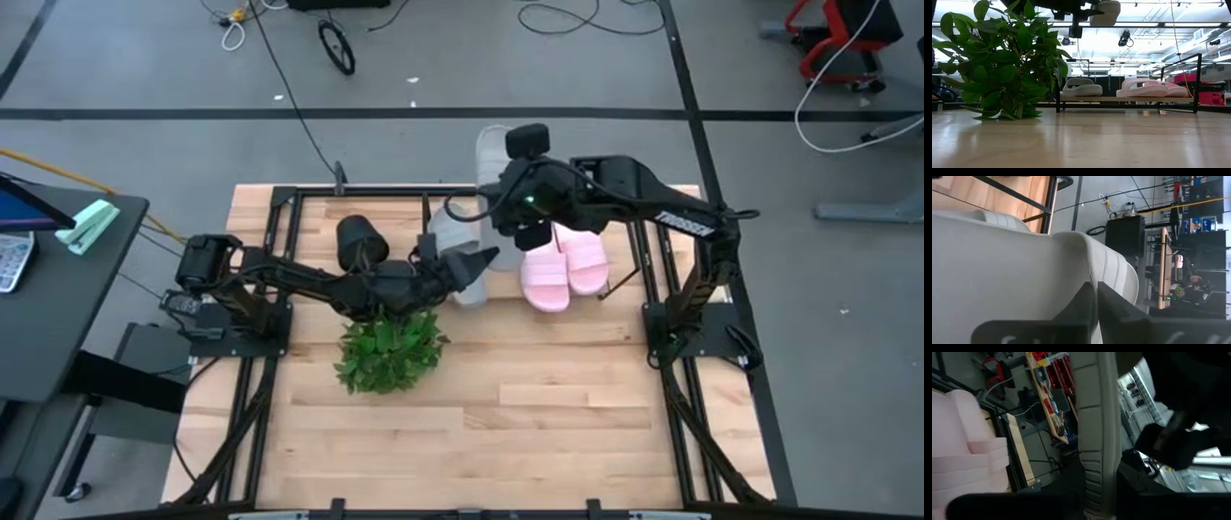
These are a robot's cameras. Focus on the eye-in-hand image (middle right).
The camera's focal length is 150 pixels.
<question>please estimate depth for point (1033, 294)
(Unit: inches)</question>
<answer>roughly 5.0 inches</answer>
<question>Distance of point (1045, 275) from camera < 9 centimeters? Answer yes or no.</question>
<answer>no</answer>
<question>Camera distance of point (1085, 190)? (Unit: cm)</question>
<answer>roughly 211.6 centimeters</answer>
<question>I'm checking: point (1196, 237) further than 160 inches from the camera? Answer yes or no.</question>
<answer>no</answer>
